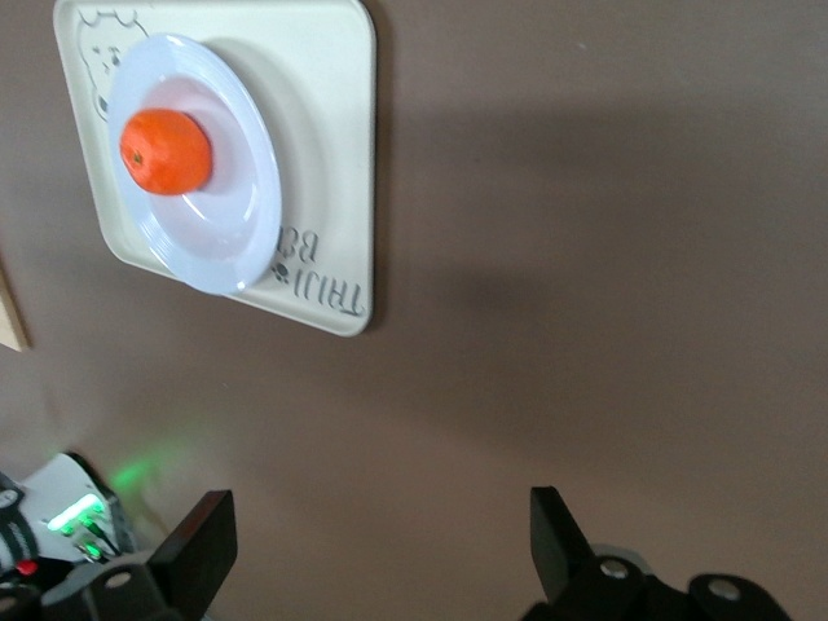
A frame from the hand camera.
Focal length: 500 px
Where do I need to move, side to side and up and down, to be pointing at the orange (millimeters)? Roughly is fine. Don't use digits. Left by one hundred ninety-eight millimetres and up by one hundred sixty-seven millimetres
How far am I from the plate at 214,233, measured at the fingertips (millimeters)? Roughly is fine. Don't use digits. Four hundred twelve millimetres
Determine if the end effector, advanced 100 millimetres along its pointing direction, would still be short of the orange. Yes
